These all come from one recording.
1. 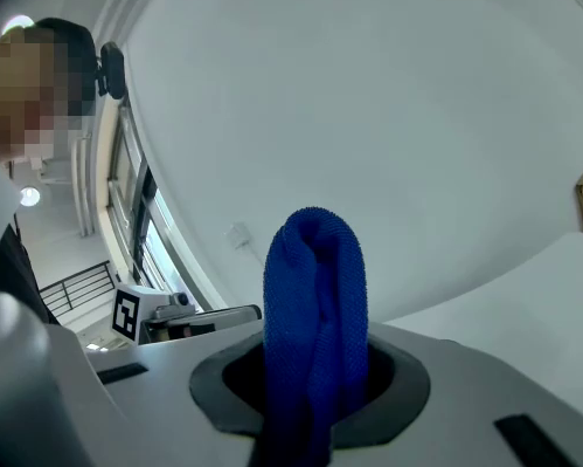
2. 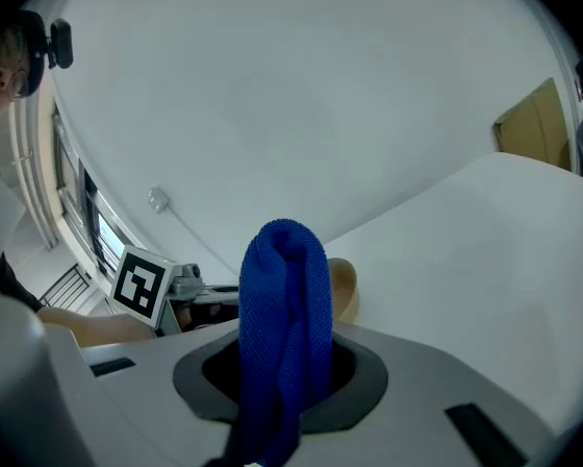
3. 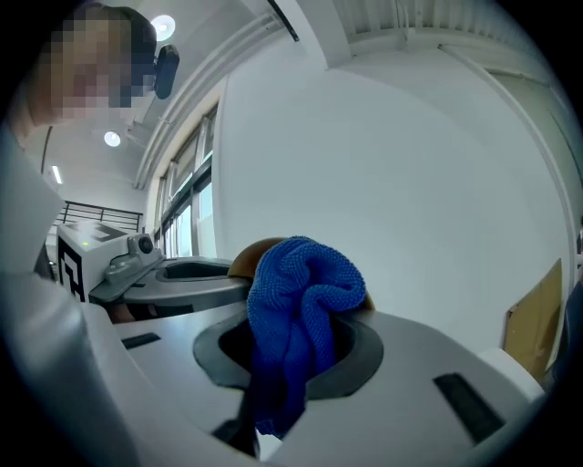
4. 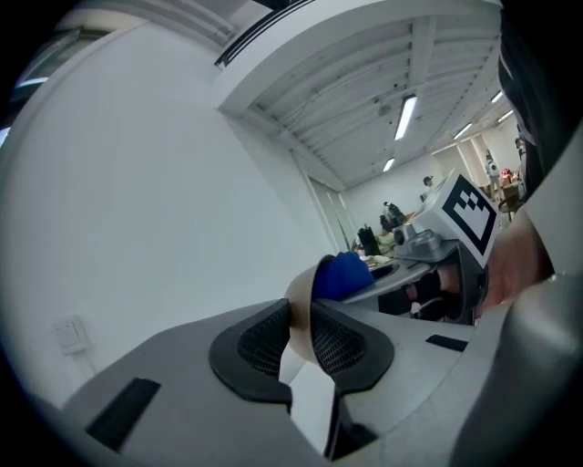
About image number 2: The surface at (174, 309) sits 0.121 m from the camera.
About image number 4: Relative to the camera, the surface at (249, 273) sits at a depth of 0.604 m.
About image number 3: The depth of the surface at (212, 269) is 0.137 m.
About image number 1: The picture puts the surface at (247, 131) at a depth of 0.579 m.
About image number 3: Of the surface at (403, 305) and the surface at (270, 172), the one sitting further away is the surface at (270, 172).
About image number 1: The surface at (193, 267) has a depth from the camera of 1.635 m.
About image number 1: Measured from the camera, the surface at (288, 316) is 0.071 m away.
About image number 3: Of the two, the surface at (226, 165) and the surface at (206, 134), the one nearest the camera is the surface at (226, 165).
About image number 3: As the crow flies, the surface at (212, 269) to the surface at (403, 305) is 0.608 m.
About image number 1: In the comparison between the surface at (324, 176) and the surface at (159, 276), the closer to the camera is the surface at (324, 176).
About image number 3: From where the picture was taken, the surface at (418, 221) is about 0.392 m away.
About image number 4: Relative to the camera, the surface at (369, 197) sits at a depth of 4.970 m.
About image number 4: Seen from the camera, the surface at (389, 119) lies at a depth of 1.830 m.
